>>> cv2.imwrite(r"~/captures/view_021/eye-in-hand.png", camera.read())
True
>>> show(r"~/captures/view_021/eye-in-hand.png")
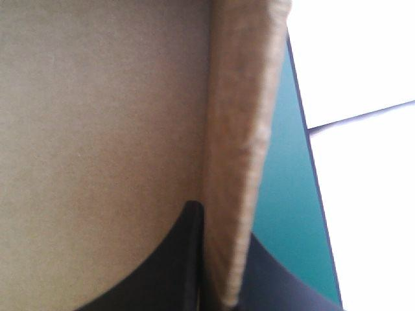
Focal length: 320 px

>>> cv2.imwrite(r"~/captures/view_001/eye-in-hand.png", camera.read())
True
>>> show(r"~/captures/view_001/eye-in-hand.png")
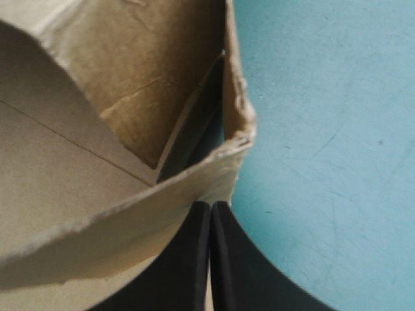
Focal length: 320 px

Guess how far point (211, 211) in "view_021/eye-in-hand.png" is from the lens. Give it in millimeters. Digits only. 109
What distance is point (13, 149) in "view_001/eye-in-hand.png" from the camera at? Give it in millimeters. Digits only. 294
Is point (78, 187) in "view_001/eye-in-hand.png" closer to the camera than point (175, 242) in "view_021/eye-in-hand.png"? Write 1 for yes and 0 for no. 0
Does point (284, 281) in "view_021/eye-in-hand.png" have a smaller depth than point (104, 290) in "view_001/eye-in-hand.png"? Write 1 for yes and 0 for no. 1
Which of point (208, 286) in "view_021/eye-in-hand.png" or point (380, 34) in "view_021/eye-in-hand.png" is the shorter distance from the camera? point (208, 286) in "view_021/eye-in-hand.png"
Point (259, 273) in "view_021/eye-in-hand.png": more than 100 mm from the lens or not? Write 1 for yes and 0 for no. 0
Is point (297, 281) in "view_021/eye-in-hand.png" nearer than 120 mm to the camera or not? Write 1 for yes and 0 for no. 1
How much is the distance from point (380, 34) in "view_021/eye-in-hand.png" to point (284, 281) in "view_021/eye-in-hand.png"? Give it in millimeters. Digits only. 185
